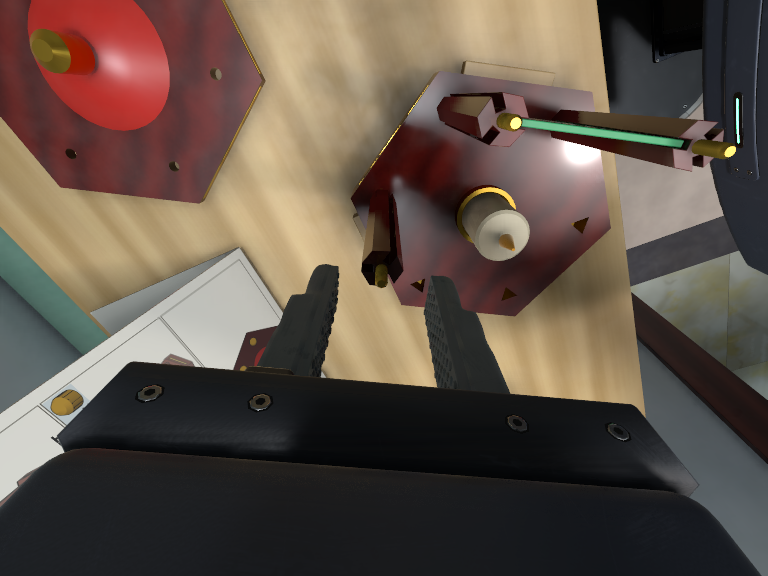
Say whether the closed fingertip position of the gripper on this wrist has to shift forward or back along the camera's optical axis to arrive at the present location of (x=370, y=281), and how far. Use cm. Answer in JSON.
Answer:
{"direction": "forward", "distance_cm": 1.9}

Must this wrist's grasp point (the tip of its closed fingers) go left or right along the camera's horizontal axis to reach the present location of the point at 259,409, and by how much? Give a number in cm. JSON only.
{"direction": "left", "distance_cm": 2.3}

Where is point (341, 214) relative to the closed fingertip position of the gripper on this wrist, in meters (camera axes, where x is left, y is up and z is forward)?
(0.039, 0.070, 0.171)

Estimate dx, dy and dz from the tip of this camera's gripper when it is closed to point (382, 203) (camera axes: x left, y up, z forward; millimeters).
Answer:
(1, 61, 89)

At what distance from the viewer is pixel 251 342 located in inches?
13.75

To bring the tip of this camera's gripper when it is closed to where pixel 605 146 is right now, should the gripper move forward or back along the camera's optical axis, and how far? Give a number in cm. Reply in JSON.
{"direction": "forward", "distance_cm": 3.9}

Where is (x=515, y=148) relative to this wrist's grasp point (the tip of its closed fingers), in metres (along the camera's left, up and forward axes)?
(-0.102, 0.109, 0.112)

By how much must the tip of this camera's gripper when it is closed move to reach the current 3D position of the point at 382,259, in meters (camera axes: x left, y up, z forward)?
(0.000, 0.015, 0.013)

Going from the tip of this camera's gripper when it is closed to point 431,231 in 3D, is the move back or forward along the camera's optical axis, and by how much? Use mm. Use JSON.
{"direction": "forward", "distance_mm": 144}

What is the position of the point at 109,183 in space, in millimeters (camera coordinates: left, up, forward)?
(241, 92, 312)

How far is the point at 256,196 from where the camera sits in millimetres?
327

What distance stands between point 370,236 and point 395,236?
1.4 cm

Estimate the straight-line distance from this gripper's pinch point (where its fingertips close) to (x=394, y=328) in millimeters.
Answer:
237

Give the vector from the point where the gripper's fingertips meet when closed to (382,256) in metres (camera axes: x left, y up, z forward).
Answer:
(0.000, 0.016, 0.013)

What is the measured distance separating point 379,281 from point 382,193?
134 millimetres

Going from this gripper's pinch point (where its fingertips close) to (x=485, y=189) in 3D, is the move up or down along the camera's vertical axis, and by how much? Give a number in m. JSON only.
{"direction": "up", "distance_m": 0.078}

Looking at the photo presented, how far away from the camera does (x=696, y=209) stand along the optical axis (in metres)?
1.114

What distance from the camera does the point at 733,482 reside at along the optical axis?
0.575 meters

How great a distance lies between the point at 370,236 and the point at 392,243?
1.3 centimetres

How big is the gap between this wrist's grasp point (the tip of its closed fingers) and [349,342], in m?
0.253
